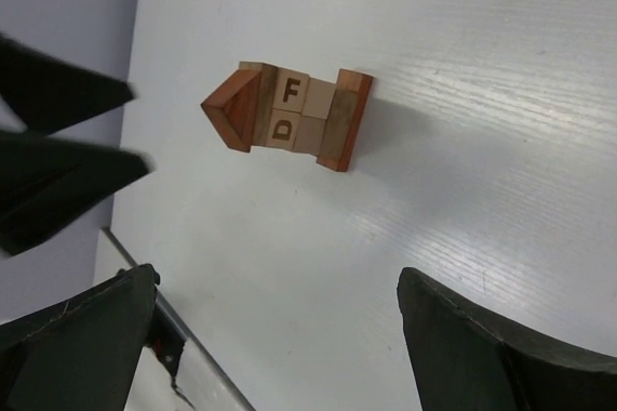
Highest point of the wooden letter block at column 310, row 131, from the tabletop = 7 cm
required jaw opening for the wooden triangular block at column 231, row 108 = 4 cm
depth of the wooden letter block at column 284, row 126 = 33 cm
